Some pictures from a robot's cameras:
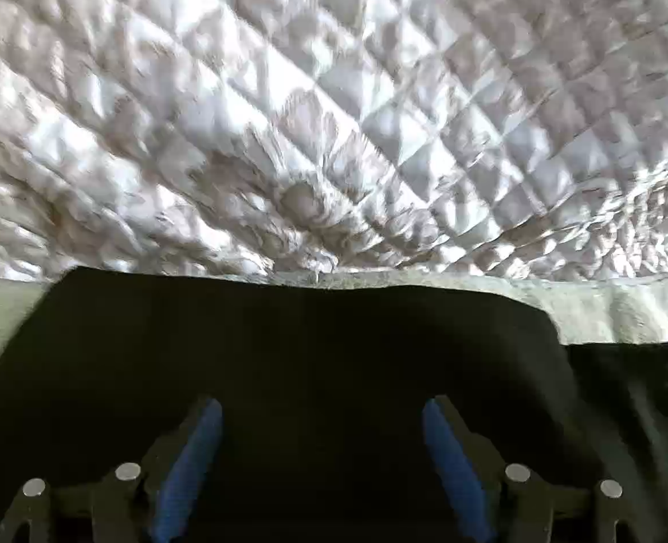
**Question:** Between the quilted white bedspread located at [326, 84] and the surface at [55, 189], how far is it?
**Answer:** roughly 6.4 inches

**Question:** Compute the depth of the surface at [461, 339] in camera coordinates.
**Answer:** roughly 5.8 inches

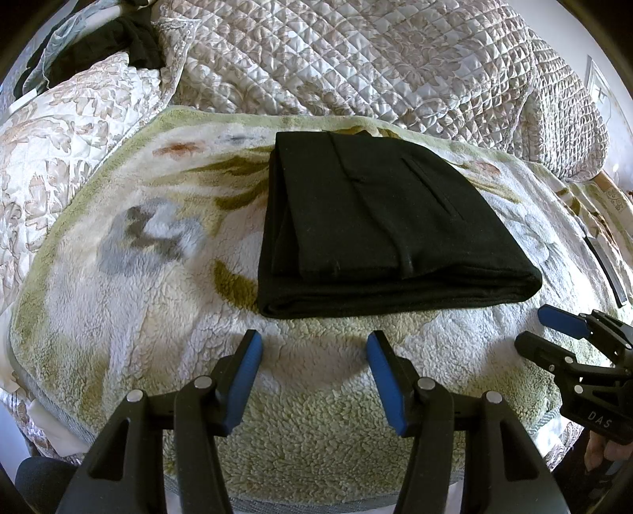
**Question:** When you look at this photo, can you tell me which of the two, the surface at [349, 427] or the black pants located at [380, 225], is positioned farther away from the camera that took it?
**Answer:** the black pants located at [380, 225]

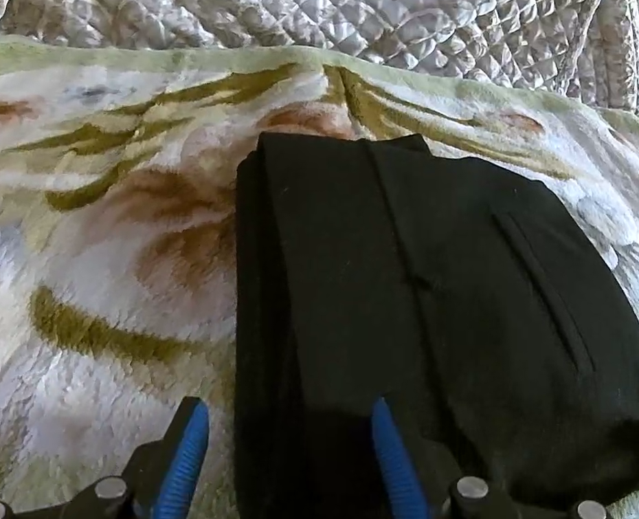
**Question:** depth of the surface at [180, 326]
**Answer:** roughly 6.4 inches

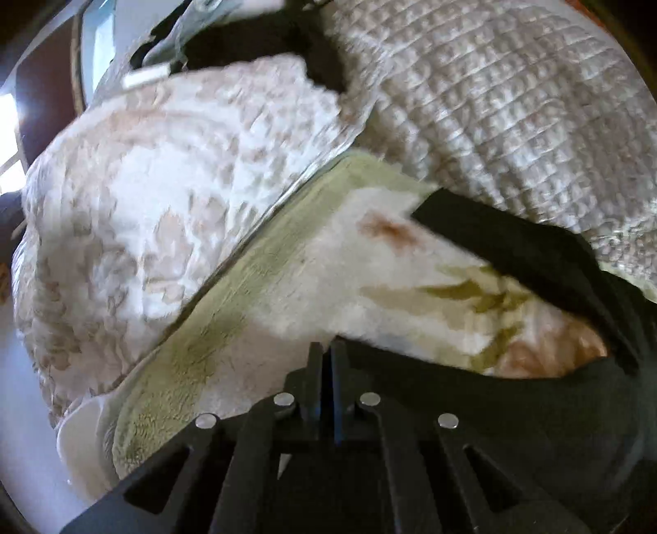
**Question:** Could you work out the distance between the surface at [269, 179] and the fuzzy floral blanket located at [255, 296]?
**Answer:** roughly 4.6 inches

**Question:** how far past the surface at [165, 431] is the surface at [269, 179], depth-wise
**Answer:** roughly 4.5 inches

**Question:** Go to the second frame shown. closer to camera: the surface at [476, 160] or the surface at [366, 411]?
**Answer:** the surface at [366, 411]

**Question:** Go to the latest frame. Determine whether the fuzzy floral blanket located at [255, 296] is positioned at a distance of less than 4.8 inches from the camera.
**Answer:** no

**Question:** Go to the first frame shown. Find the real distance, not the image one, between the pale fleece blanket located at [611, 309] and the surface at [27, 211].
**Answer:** roughly 16.8 inches

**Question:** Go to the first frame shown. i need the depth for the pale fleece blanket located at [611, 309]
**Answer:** roughly 8.6 inches

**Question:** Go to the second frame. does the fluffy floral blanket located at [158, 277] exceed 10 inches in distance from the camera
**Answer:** no

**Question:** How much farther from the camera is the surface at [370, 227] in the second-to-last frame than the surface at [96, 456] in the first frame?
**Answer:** 2.7 inches

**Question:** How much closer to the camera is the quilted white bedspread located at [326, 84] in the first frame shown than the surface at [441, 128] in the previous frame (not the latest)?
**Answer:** 7.4 inches

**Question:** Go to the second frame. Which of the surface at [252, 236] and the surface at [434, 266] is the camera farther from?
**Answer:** the surface at [252, 236]

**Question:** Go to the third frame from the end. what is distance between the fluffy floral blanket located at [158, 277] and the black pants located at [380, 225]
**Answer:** roughly 5.4 inches

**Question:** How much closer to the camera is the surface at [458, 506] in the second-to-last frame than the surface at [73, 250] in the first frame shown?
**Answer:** 4.5 inches

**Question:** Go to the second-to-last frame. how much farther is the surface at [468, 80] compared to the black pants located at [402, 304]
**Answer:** roughly 12.6 inches

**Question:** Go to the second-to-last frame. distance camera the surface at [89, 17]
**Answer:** roughly 14.9 inches

